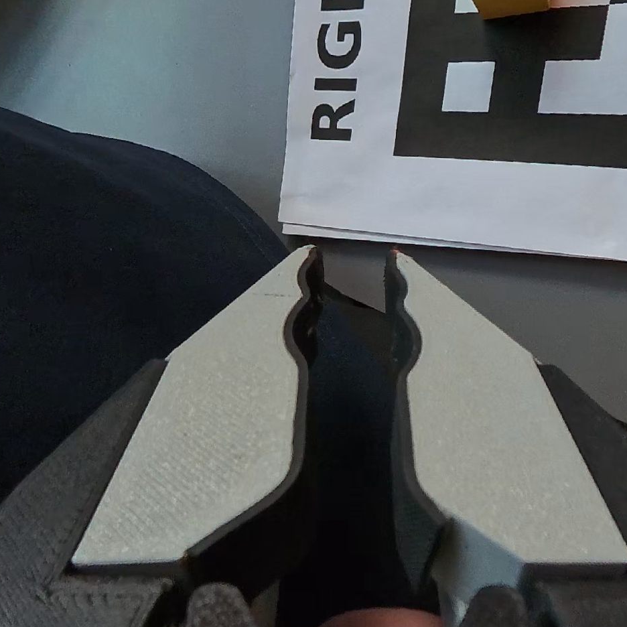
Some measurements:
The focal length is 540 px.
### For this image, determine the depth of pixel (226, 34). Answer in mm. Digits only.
263

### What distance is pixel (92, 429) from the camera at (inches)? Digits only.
3.3

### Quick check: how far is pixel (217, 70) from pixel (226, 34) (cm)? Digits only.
1.7

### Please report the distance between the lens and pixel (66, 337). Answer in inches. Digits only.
6.0

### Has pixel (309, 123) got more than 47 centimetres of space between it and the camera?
No

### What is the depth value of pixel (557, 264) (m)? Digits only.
0.203

